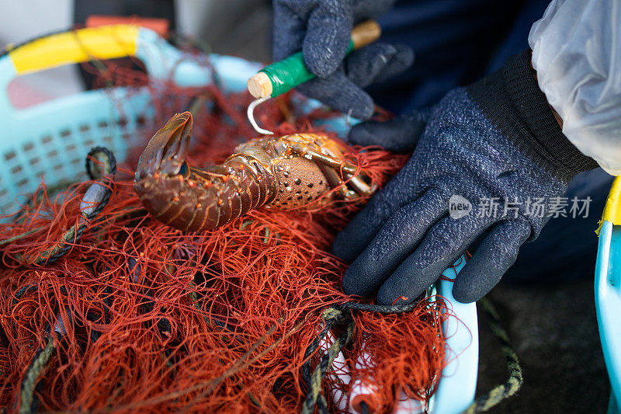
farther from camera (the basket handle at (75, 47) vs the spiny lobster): The basket handle.
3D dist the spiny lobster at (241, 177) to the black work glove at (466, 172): 17.0 centimeters.
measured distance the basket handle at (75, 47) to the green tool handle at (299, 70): 24.6 centimeters.
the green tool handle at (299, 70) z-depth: 44.2 centimeters.
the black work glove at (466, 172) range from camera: 42.4 centimeters.
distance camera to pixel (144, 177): 35.5 centimeters.
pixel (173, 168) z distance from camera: 35.5 centimeters.
